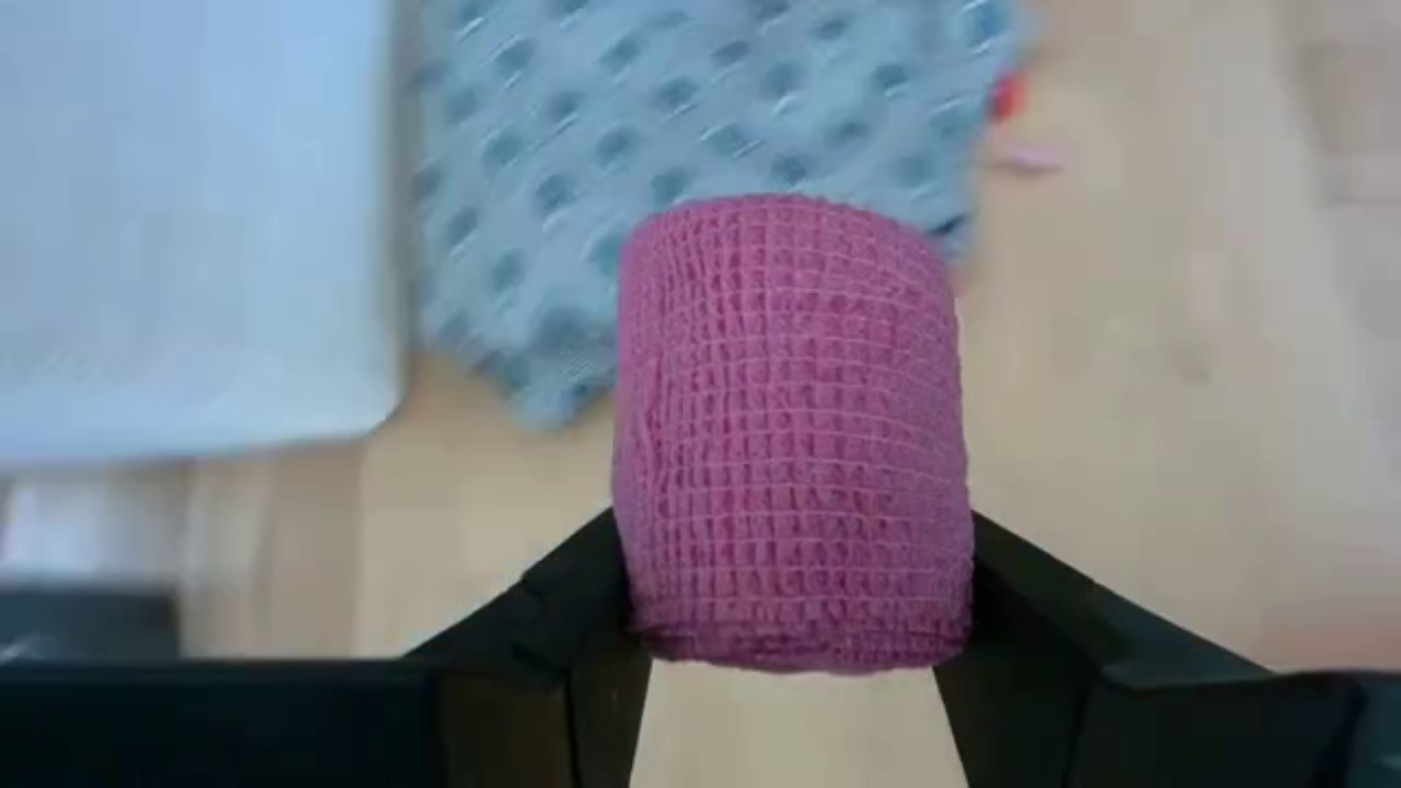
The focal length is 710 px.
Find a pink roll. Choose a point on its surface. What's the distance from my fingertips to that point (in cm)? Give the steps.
Where the fingertips would meet: at (772, 525), depth ≈ 11.0 cm
Pink roll: at (795, 517), depth ≈ 7.6 cm
Ahead = object depth - fingertip depth = 7.6 - 11.0 = -3.4 cm
Right of the fingertips ≈ -0.1 cm
Down from the fingertips ≈ -0.7 cm
Straight-line distance = √(ahead² + right² + down²) = √((-3.4)² + (-0.1)² + (-0.7)²) = 3.5 cm
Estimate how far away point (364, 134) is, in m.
0.283
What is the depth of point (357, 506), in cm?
30.4
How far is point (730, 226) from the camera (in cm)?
8.4
